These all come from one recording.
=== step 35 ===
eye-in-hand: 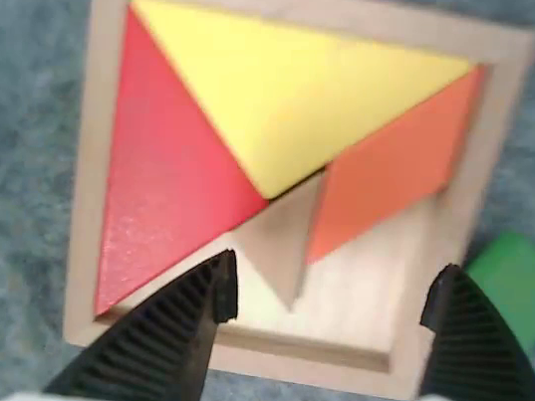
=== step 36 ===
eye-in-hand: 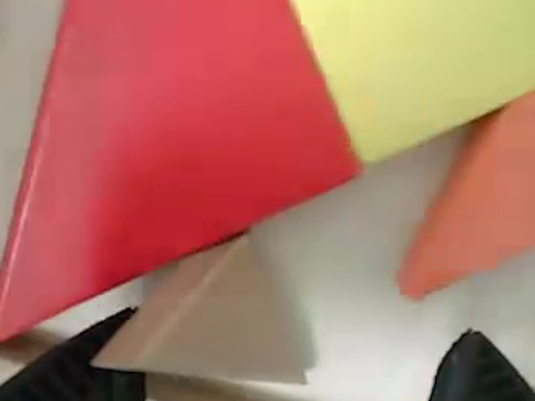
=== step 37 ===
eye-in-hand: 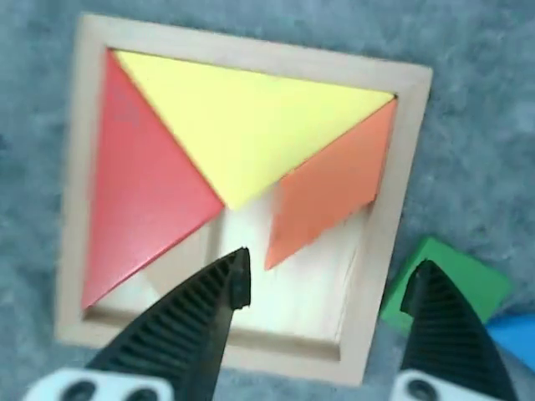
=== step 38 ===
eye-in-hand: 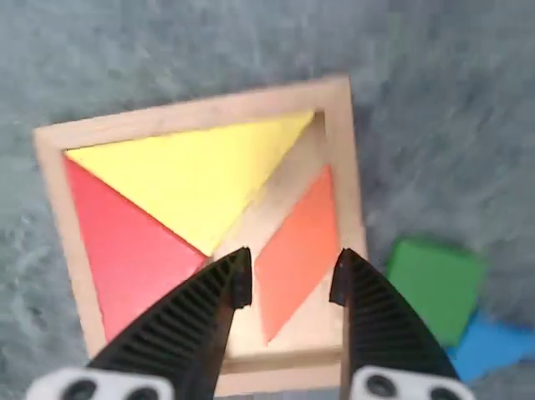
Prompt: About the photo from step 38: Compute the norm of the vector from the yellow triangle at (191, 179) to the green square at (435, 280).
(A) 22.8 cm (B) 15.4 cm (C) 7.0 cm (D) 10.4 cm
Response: (D)

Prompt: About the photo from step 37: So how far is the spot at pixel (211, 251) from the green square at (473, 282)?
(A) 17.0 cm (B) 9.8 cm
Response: (B)

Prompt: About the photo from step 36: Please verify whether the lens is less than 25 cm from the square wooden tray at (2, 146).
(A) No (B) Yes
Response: (B)

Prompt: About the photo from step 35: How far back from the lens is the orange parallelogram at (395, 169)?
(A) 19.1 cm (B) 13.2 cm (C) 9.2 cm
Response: (B)

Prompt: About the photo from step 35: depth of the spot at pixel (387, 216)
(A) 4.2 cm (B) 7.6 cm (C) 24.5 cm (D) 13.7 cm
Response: (D)

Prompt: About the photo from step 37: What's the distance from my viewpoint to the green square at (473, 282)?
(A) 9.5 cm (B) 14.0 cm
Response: (B)

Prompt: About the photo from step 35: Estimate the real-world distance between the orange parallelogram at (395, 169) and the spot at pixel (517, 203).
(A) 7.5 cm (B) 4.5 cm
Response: (B)

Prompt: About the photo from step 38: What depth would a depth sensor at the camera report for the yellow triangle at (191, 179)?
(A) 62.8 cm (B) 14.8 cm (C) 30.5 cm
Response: (B)

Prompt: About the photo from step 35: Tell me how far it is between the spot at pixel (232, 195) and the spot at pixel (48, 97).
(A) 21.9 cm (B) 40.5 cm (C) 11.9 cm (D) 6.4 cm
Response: (D)

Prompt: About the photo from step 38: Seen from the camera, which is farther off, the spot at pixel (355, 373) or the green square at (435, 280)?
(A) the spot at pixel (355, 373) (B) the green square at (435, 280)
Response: (B)

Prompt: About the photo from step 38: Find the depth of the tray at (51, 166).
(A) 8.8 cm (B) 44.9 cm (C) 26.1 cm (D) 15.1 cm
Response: (D)

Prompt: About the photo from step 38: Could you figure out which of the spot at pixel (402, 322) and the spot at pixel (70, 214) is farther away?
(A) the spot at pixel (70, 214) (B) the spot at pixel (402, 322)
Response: (A)

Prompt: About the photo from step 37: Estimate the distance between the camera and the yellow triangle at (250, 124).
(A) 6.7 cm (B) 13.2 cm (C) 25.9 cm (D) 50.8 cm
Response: (B)

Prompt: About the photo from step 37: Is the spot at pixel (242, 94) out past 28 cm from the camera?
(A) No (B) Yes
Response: (A)

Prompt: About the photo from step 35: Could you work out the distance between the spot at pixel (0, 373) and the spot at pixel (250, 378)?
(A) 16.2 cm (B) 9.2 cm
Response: (B)

